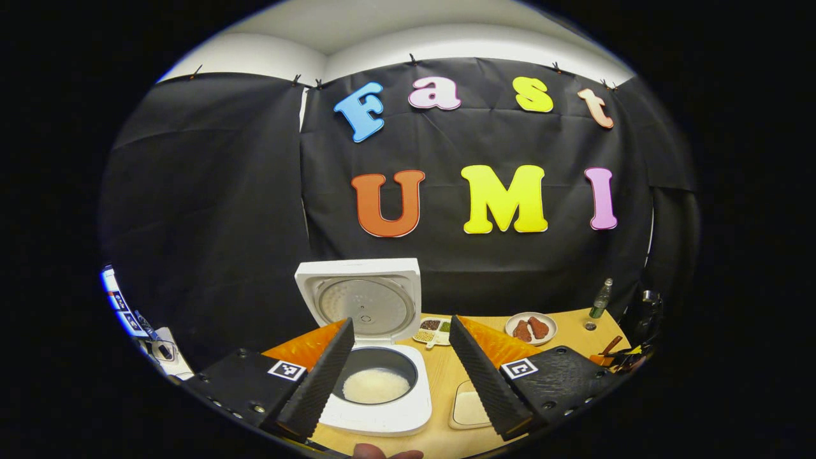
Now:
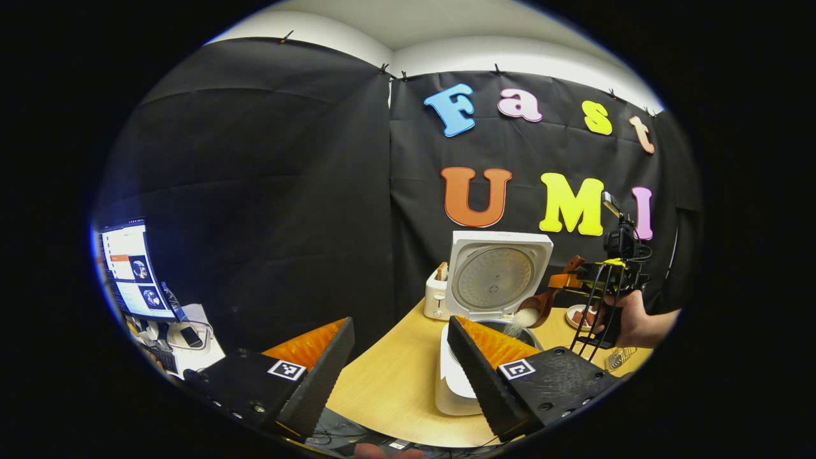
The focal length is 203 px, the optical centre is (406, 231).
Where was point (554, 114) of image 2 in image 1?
[477, 97]
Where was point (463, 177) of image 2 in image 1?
[373, 184]
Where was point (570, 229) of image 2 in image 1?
[503, 228]
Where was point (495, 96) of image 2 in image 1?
[408, 89]
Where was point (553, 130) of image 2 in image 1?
[475, 116]
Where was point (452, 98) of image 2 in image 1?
[361, 99]
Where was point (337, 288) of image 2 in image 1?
[268, 308]
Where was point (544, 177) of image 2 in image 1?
[465, 172]
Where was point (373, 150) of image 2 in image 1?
[283, 168]
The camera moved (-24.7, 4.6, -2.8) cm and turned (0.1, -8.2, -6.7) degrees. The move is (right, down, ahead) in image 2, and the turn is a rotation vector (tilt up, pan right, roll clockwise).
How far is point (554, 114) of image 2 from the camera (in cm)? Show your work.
In image 1: (477, 97)
Lens distortion: too large to triangulate
Depth ≈ 60.7 cm
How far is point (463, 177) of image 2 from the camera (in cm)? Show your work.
In image 1: (373, 184)
Lens distortion: too large to triangulate
Depth ≈ 85.4 cm
